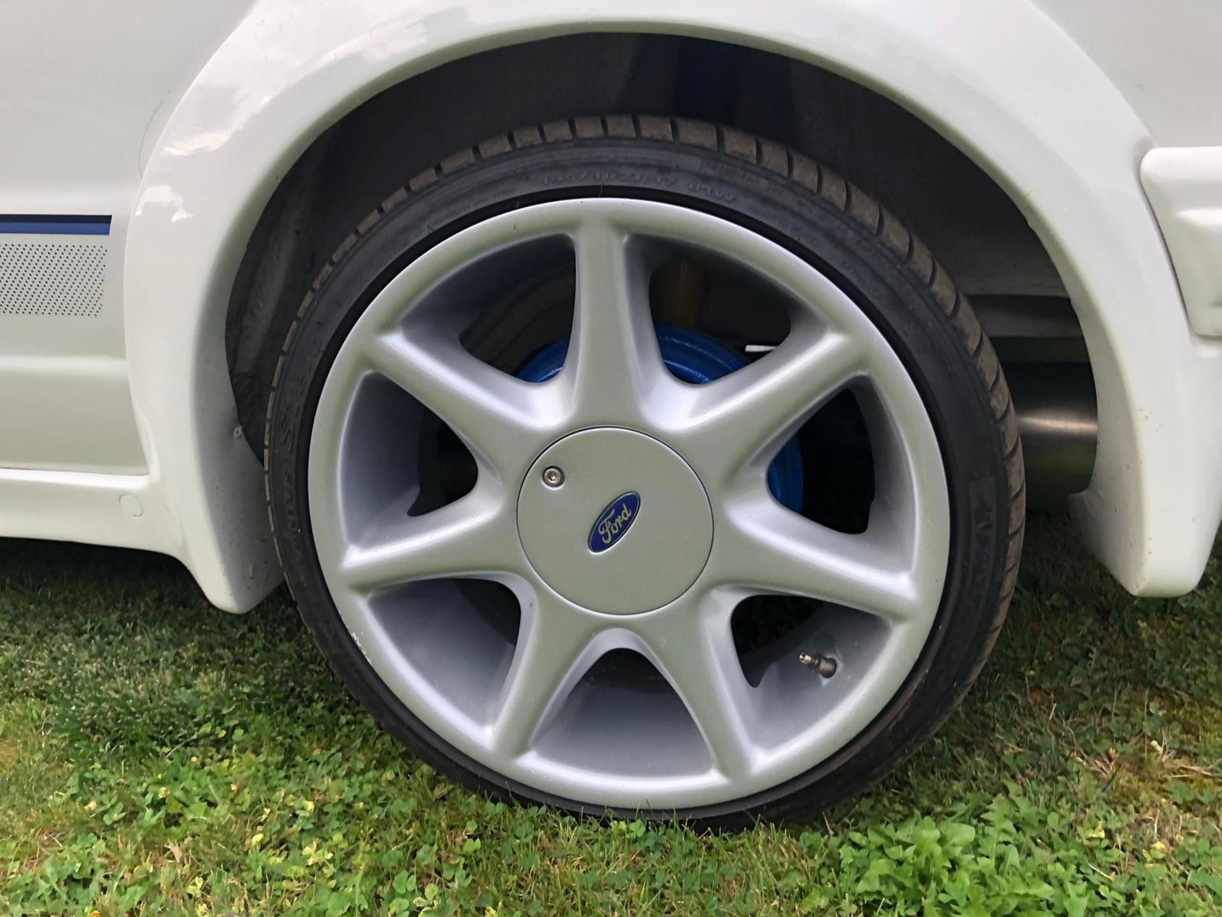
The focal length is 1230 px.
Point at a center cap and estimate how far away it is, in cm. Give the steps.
Position in the image: (613, 519)
Endpoints: (528, 474), (702, 568)
Size in the image = sqrt((702 - 528)^2 + (568 - 474)^2) = 198 px
Real size: about 14.1 cm
Depth = focal length * real size / size in the image = 1230 * 14.1 / 198 = 87.6 cm
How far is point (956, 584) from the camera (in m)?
0.844
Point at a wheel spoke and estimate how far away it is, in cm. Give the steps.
Position in the image: (823, 563)
Endpoints: (720, 535), (940, 592)
Size in the image = sqrt((940 - 720)^2 + (592 - 535)^2) = 227 px
Real size: about 16.0 cm
Depth = focal length * real size / size in the image = 1230 * 16.0 / 227 = 86.7 cm
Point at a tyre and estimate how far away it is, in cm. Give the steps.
Position in the image: (644, 471)
Endpoints: (290, 336), (1005, 611)
Size in the image = sqrt((1005 - 290)^2 + (611 - 336)^2) = 766 px
Real size: about 55.0 cm
Depth = focal length * real size / size in the image = 1230 * 55.0 / 766 = 88.3 cm
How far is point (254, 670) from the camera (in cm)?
112.3
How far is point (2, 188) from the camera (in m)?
0.913
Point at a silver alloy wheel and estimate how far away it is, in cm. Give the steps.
Position in the image: (660, 550)
Endpoints: (328, 379), (914, 658)
Size in the image = sqrt((914 - 328)^2 + (658 - 379)^2) = 649 px
Real size: about 46.7 cm
Depth = focal length * real size / size in the image = 1230 * 46.7 / 649 = 88.5 cm
